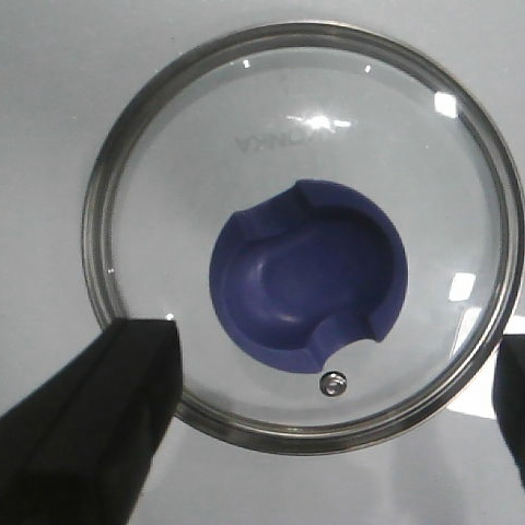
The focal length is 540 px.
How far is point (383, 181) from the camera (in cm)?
22.0
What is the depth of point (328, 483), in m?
0.237
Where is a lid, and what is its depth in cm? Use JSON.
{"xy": [302, 197], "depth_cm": 16.4}
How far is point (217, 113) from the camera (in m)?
0.214
